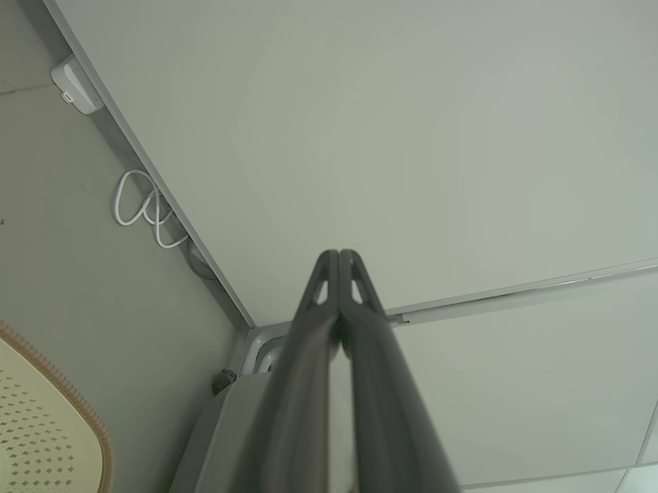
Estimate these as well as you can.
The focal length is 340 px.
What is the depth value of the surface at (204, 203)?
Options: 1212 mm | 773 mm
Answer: 773 mm
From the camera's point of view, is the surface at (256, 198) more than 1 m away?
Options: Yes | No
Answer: No
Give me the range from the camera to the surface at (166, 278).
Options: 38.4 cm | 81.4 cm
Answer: 81.4 cm
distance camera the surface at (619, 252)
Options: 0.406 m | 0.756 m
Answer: 0.756 m
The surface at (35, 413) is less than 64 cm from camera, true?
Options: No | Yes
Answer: Yes
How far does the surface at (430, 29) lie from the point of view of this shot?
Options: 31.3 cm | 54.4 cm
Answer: 54.4 cm
